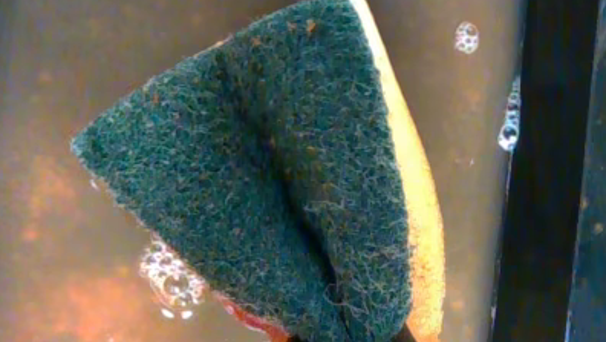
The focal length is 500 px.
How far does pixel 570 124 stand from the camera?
152 millimetres

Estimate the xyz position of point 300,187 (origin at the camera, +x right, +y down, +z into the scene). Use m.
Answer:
(0.000, 0.003, 0.080)

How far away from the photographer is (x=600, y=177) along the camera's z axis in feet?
0.602

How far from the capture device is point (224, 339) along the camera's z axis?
16.9cm

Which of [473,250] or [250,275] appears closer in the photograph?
[250,275]

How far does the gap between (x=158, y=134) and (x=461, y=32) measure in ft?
0.434

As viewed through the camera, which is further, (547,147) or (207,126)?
(547,147)

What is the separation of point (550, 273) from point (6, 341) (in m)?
0.172

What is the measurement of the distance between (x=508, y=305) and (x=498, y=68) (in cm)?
8.6

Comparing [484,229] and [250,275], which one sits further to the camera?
[484,229]

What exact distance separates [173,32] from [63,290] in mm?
89

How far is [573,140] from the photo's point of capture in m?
0.151

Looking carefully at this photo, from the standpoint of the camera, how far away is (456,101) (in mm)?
175

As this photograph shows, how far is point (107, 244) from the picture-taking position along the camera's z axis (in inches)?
6.49

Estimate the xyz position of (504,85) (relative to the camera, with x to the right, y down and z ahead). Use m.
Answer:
(0.075, -0.032, 0.177)

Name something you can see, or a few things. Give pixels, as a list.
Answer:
- green sponge (270, 177)

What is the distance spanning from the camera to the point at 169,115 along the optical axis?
8.0 cm

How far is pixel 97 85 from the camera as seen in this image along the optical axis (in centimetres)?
16.4
